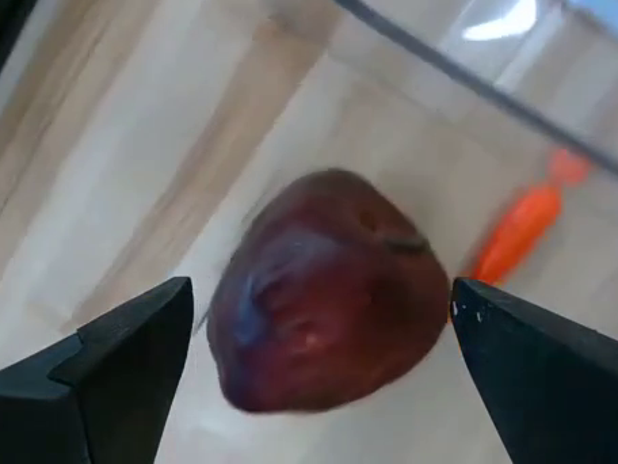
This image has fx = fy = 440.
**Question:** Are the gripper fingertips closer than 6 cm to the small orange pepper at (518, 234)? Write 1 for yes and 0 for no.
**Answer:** 0

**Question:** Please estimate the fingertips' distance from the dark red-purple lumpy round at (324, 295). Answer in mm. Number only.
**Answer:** 6

